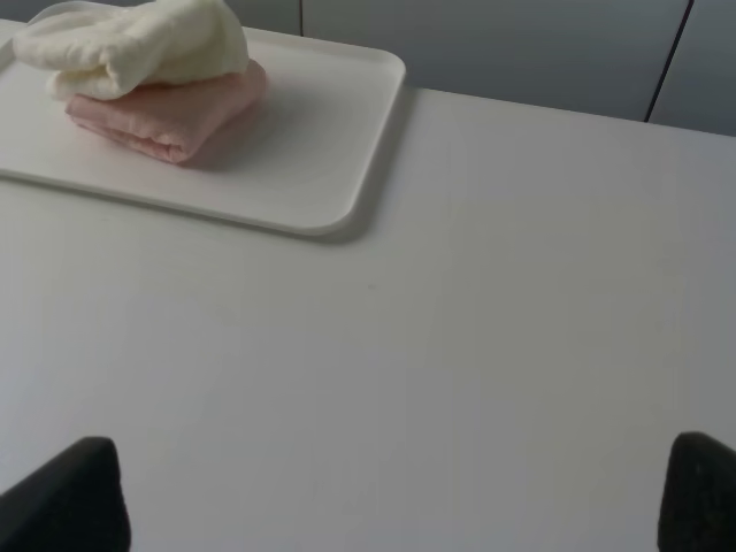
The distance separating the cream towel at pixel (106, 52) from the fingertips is 436mm.
